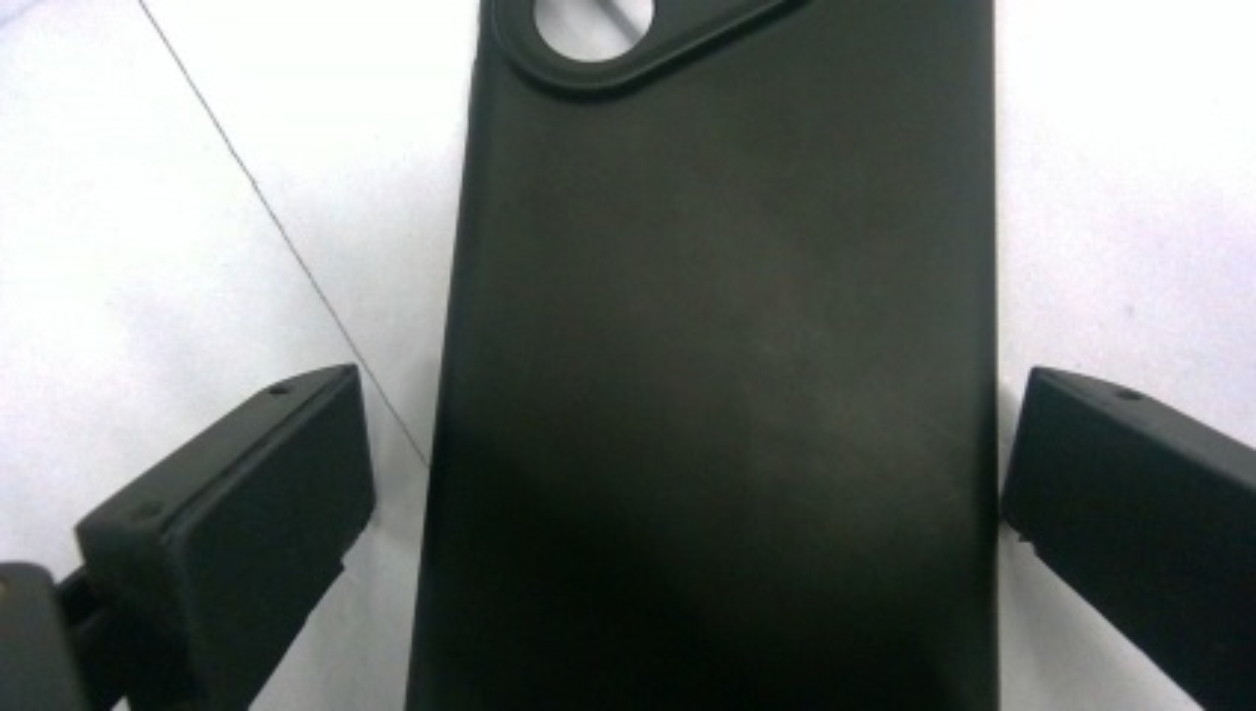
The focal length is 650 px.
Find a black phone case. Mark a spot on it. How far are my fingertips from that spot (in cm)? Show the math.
Where the fingertips would meet: at (677, 392), depth ~ 11.2 cm
Black phone case: at (709, 543), depth ~ 8.5 cm
Forward = object depth - fingertip depth = 8.5 - 11.2 = -2.7 cm
Right of the fingertips ~ 0.2 cm
Down from the fingertips ~ 1.8 cm
Total distance = sqrt(forward**2 + right**2 + down**2) = sqrt((-2.7)**2 + 0.2**2 + 1.8**2) = 3.3 cm
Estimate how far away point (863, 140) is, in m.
0.099
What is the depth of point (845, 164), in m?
0.098
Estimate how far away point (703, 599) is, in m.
0.084
